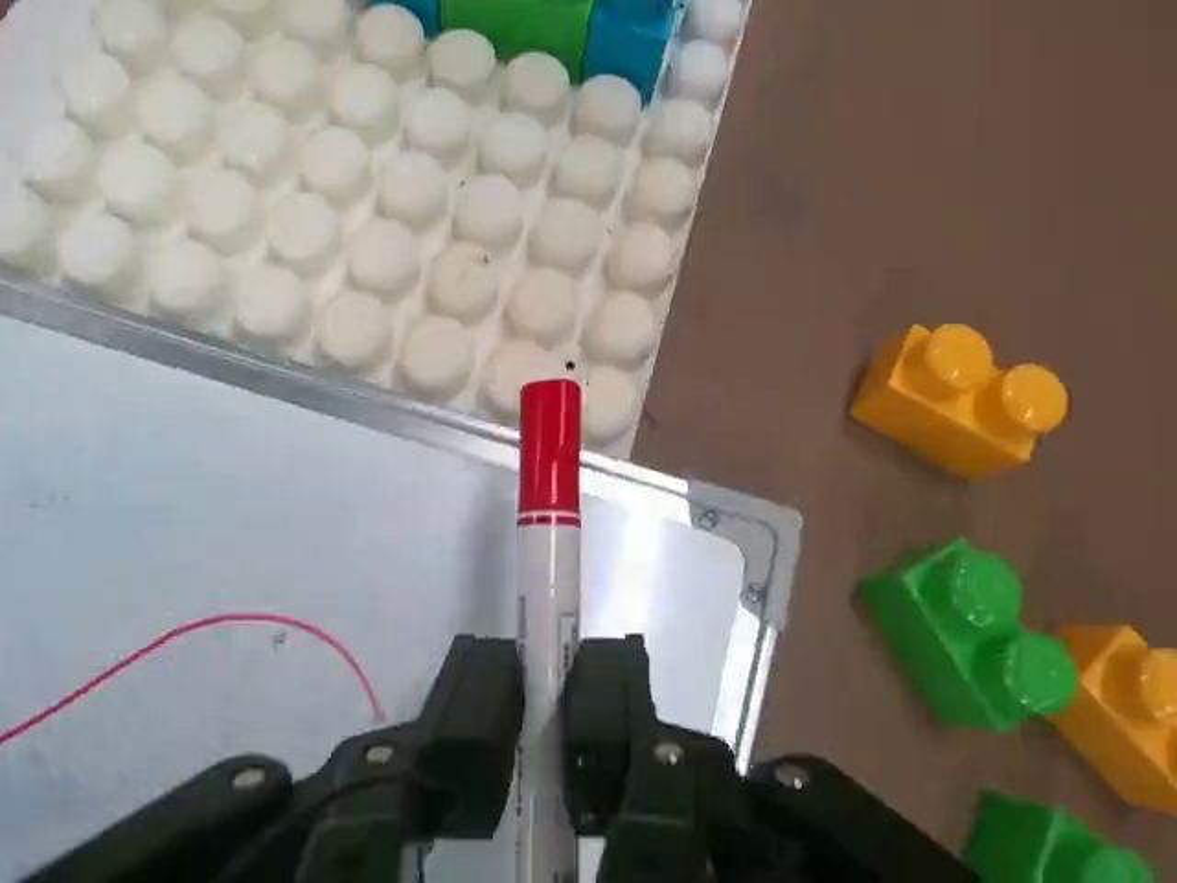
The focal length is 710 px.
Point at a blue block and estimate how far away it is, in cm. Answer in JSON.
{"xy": [628, 28], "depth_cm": 27.5}
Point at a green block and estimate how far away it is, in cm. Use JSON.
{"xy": [946, 607], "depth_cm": 24.3}
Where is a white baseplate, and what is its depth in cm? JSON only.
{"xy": [46, 35], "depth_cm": 29.4}
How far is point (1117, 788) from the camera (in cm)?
27.7
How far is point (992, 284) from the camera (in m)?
0.334
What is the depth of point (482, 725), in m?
0.110
